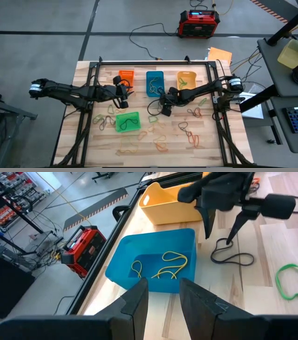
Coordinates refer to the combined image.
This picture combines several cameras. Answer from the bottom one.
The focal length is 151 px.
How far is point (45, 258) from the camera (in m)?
2.506
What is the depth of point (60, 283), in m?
1.919
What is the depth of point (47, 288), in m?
1.967
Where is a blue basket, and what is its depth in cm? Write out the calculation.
Pixel: (153, 261)
Edges: (150, 232), (150, 291)
Size in the image = 291 - 232 = 59 px
Physical size ≈ 13.6 cm
Distance from the camera = focal length * physical size / size in the image = 151 * 13.6 / 59 = 34.8 cm
